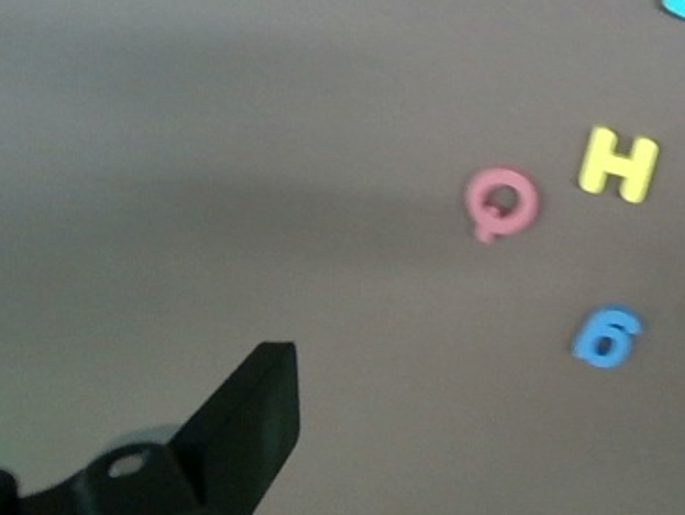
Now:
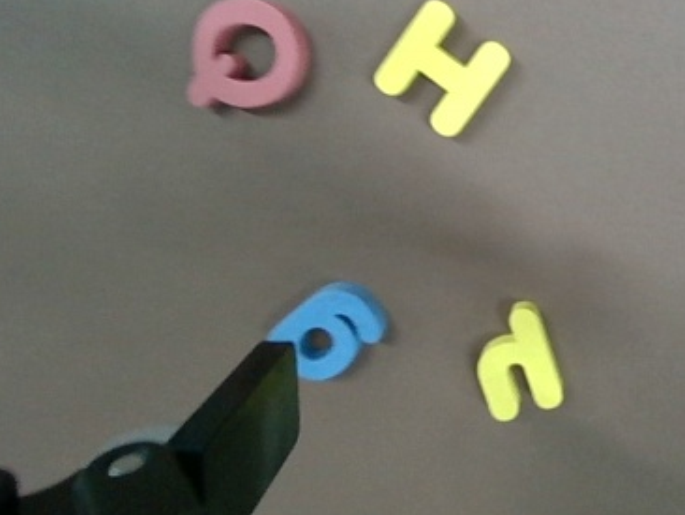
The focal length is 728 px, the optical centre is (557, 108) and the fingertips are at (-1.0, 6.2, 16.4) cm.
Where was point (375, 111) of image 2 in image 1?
[587, 204]
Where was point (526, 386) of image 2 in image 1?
out of view
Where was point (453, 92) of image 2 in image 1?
[630, 176]
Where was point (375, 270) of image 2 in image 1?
[620, 292]
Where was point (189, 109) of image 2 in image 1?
[480, 243]
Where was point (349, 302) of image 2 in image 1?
[613, 315]
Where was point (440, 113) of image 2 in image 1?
[626, 190]
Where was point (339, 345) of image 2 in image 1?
[617, 341]
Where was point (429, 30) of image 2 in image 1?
[601, 146]
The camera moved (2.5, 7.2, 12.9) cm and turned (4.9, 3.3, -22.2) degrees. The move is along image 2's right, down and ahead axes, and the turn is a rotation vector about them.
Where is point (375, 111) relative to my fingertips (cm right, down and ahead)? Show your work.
In image 1: (587, 204)
Lens distortion: small
With the camera's turn undone = (587, 204) rotated by (-4.9, -3.3, 22.2) degrees = (495, 263)
Shift in y = 263 - 111 = 152 px
Pixels from centre = 263 - 108 = 155 px
Depth = (focal length * move down - pixels from centre * move ahead) / shift = (728 * 7.2 - 155 * 12.9) / 152 = (5241.6 - 1999.5) / 152 = 3242.1 / 152 = 21.3 cm
Right of the camera = (x - centre x) * depth / focal length = (375 - 557) * 21.3 / 728 = -5.3 cm
Down from the camera = (y - centre y) * depth / focal length = (111 - 108) * 21.3 / 728 = 0.1 cm
Offset = (right, down, depth) - fingertips = (-5.3, 0.1, 21.3) - (-1.0, 6.2, 16.4) = (-4.3, -6.1, 4.9) cm
Between the fingers? no
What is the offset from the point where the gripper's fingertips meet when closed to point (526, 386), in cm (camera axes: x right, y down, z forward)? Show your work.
In image 1: out of view, so can't triangulate
Depth by eye: about 23.0 cm
Right of the camera = (x - centre x) * depth / focal length = (526 - 557) * 23.0 / 728 = -1.0 cm
Down from the camera = (y - centre y) * depth / focal length = (386 - 108) * 23.0 / 728 = 8.8 cm
Offset = (right, down, depth) - fingertips = (-1.0, 8.8, 23.0) - (-1.0, 6.2, 16.4) = (0.0, 2.6, 6.6) cm
Between the fingers? no
